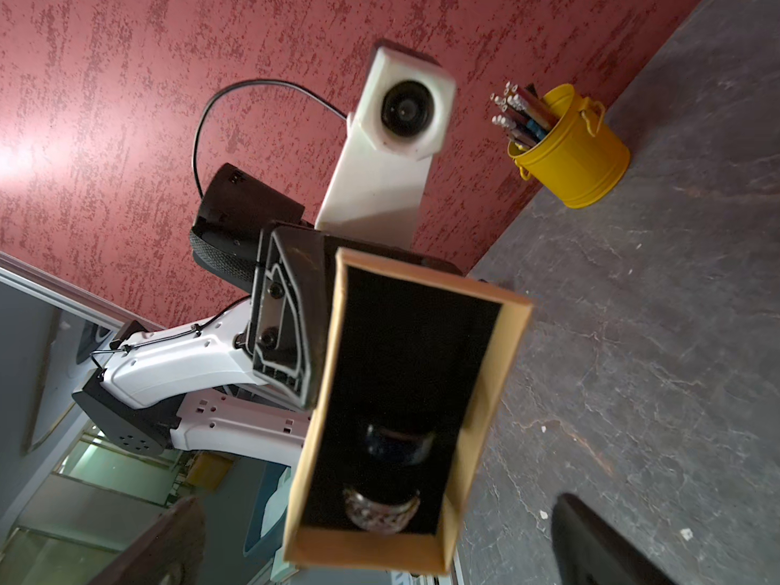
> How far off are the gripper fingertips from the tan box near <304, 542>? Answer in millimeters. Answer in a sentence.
The separation between the fingertips and the tan box near <304, 542> measures 20 mm.
